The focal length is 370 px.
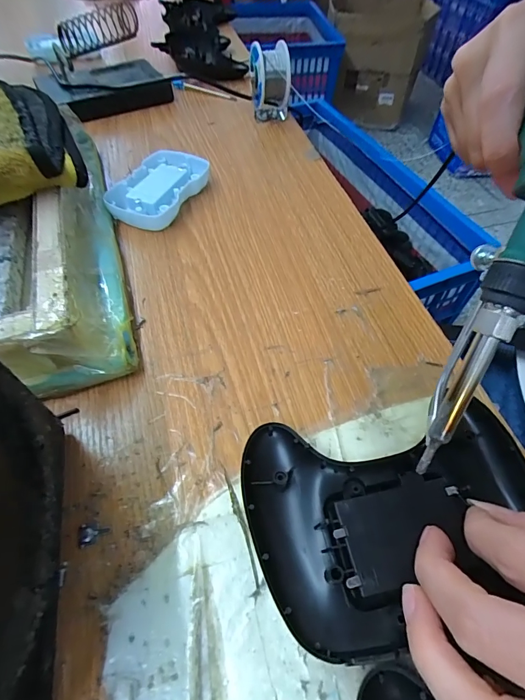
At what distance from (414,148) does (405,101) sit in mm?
277

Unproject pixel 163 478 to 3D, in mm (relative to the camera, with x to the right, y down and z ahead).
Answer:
(-48, 62, 179)

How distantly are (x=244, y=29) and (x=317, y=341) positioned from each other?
231.7cm

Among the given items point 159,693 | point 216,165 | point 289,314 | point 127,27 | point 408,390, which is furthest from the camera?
point 127,27

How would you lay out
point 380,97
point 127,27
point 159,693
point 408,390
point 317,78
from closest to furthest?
point 159,693
point 408,390
point 127,27
point 317,78
point 380,97

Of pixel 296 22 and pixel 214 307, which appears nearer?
pixel 214 307

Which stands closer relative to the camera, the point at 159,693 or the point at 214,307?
the point at 159,693

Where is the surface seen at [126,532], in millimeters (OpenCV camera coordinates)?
(-60, 81, 165)

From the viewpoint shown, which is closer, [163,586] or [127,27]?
[163,586]

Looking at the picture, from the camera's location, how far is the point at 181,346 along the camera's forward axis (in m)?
0.225

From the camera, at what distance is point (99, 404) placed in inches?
7.96

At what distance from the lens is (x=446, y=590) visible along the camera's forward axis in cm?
11.5

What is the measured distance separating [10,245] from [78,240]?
0.045m

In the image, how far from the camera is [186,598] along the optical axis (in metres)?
0.150

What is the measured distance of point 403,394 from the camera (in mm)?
206

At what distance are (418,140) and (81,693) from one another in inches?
97.78

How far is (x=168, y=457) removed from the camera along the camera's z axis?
18.5 centimetres

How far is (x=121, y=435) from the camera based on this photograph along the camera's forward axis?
0.192m

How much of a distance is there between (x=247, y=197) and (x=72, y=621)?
295 millimetres

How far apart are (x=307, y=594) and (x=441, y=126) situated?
2.392 metres

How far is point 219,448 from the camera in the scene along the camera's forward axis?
188mm

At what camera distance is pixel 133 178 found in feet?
0.993

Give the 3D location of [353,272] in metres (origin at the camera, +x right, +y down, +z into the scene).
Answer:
(0.065, -0.055, 0.264)
